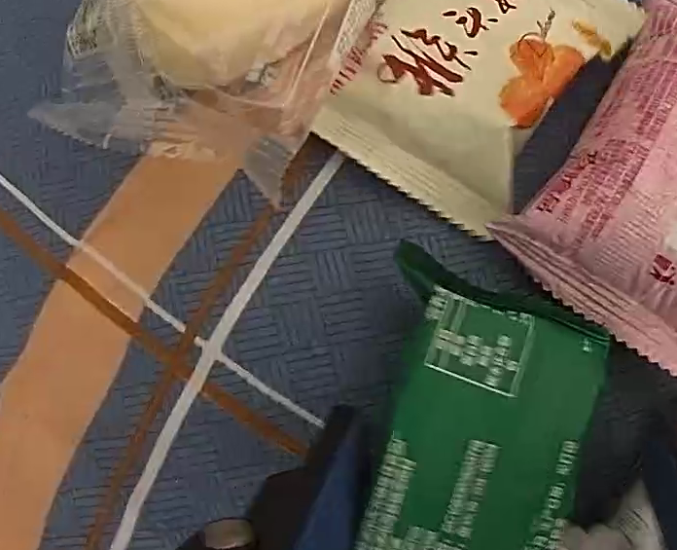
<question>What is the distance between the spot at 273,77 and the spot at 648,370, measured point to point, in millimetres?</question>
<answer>115 millimetres.</answer>
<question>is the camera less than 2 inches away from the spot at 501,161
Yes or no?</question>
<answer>No.</answer>
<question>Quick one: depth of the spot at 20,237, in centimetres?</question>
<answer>14.7 centimetres.</answer>
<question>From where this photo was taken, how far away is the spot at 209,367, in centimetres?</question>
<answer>13.8 centimetres.</answer>
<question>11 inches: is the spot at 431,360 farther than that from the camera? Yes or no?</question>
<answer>No.</answer>
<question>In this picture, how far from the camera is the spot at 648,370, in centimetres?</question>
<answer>13.4 centimetres.</answer>
